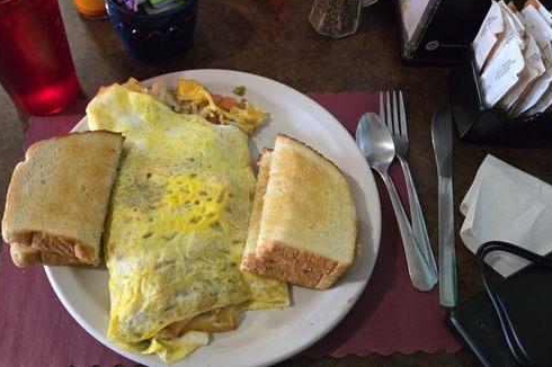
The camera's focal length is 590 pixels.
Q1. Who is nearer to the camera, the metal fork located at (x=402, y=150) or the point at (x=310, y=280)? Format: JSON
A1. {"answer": "point at (x=310, y=280)"}

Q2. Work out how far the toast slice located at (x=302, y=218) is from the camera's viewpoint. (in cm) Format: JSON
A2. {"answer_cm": 47.7}

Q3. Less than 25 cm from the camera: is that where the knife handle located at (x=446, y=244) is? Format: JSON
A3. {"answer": false}

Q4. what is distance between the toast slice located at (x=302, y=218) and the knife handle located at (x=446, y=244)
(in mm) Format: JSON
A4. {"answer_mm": 132}

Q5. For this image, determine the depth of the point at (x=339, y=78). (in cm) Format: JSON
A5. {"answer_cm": 62.9}

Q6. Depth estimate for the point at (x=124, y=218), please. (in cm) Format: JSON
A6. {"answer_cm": 48.8}

